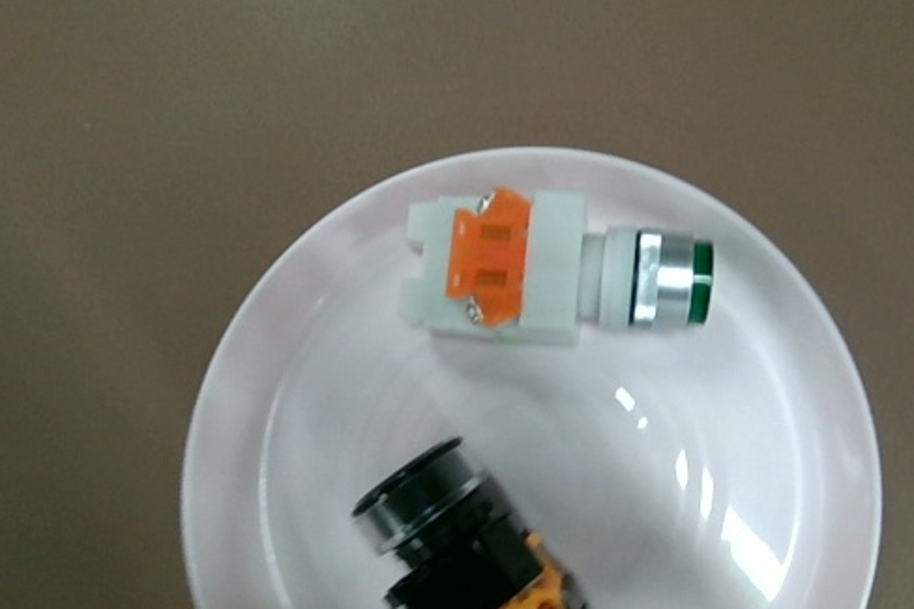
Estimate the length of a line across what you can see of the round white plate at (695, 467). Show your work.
Actual size ≈ 18.5 cm
Edges: (184, 480), (879, 480)
Apparent size = 879 - 184 = 695 px
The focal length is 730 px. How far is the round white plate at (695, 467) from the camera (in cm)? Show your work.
Distance from the camera = focal length * actual size / apparent size = 730 * 18.5 / 695 = 19.4 cm
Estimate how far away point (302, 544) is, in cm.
20.6
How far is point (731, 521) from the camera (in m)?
0.201
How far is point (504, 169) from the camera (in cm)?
19.9
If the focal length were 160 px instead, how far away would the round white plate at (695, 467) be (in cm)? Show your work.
Distance from the camera = focal length * actual size / apparent size = 160 * 18.5 / 695 = 4.3 cm
